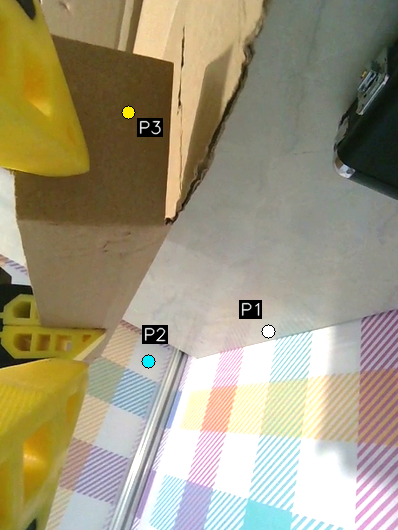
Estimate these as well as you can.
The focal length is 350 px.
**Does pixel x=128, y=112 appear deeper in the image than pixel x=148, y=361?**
No

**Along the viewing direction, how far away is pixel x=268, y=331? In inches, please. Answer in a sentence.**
Measured from the camera, pixel x=268, y=331 is 23.9 in away.

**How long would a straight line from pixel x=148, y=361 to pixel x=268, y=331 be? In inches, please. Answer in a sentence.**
Pixel x=148, y=361 and pixel x=268, y=331 sit about 14.6 in from each other.

